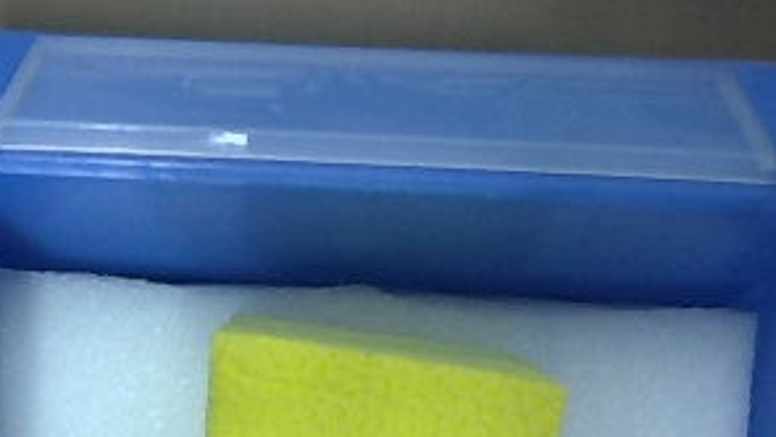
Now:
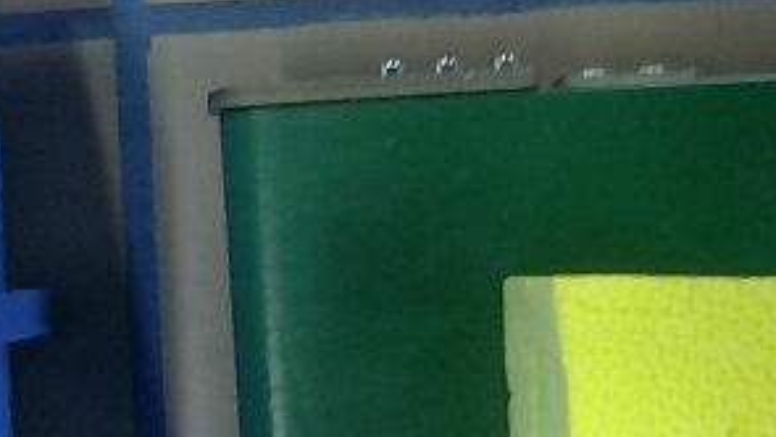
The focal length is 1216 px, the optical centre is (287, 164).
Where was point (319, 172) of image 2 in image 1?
out of view
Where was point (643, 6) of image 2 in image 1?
out of view
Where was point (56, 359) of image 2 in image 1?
out of view
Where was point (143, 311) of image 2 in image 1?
out of view
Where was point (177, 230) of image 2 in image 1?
out of view
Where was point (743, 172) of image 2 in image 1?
out of view
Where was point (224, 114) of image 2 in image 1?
out of view
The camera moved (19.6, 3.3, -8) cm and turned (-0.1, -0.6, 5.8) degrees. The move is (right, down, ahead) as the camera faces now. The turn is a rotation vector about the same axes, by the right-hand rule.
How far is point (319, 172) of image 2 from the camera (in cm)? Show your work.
Same point in image 1: out of view, so can't triangulate
Estimated depth ≈ 29.3 cm
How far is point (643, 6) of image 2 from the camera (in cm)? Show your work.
Same point in image 1: out of view, so can't triangulate
Estimated depth ≈ 36.1 cm
